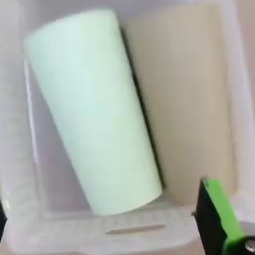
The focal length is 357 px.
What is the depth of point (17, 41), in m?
0.372
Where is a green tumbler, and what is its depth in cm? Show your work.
Pixel: (90, 108)
Opposite edges: (66, 17), (119, 212)
Size in pixels = √((119 − 66)² + (212 − 17)²) = 202 px
Real size ≈ 15.4 cm
Depth = focal length × real size ÷ size in pixels = 357 × 15.4 ÷ 202 = 27.2 cm
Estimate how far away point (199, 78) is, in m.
0.263
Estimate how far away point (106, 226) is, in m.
0.333
